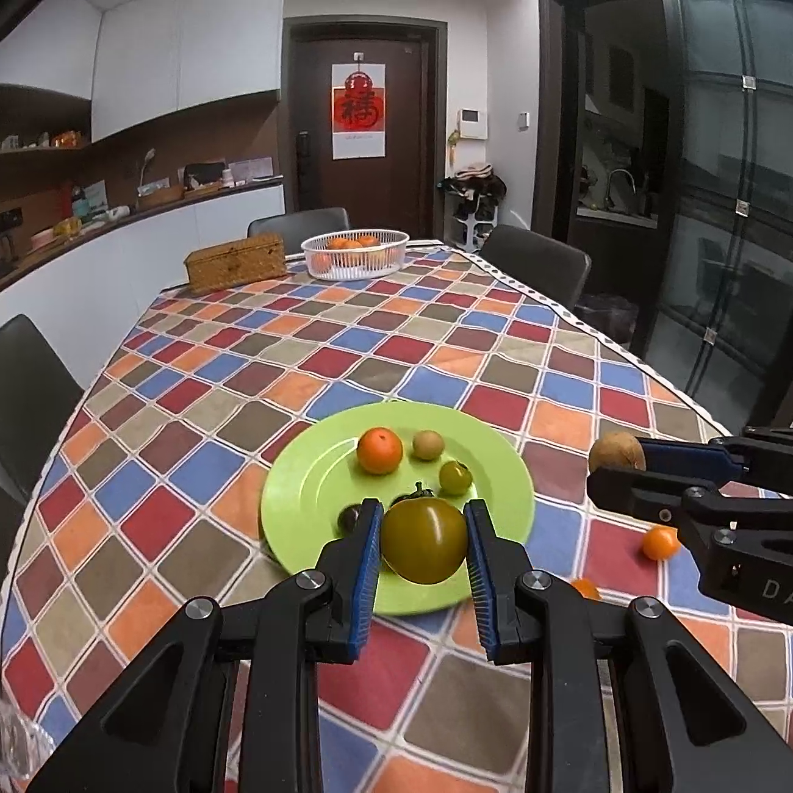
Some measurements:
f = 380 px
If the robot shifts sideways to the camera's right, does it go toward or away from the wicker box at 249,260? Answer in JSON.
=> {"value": "away from"}
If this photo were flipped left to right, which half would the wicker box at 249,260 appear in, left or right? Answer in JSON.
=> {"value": "right"}
